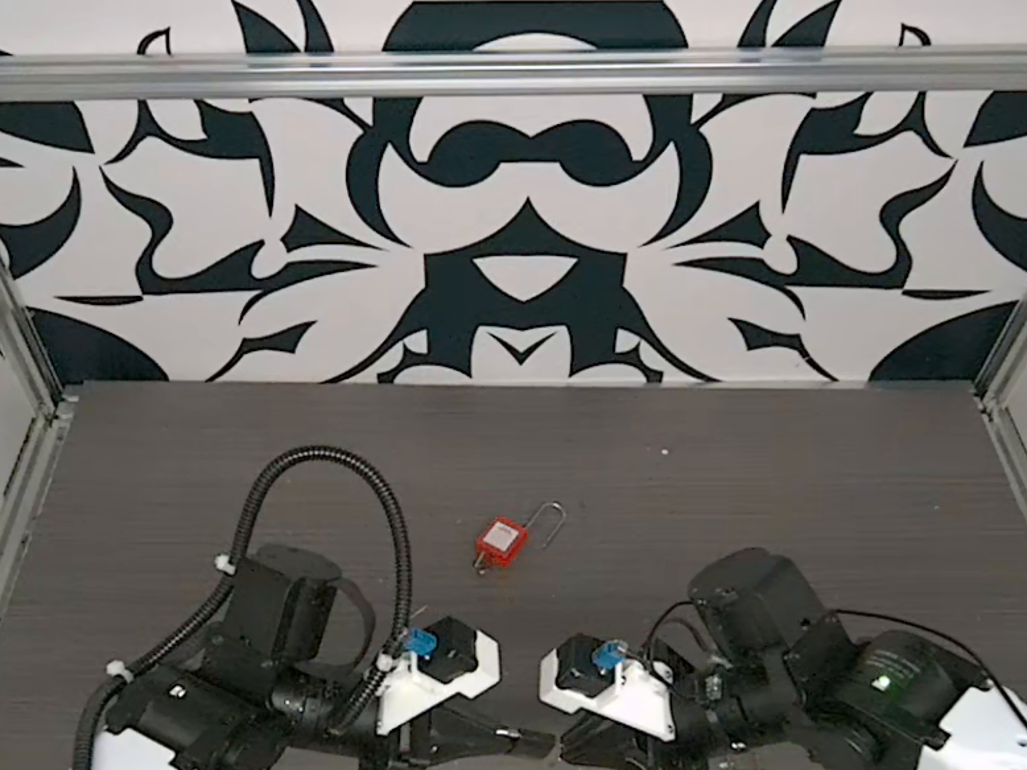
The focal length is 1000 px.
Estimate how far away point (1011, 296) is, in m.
1.19
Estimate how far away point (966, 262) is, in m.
1.16
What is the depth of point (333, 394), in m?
1.26
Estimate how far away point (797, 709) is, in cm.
58.0
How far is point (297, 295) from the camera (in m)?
1.18
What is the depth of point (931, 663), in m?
0.56
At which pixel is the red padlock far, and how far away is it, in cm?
(503, 538), 108.1 cm
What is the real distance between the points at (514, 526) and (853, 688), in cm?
56.7
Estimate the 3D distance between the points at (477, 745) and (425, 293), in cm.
62.9
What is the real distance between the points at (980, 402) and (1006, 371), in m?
0.05
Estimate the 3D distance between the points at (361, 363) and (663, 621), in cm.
71.3
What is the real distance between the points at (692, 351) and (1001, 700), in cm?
78.2
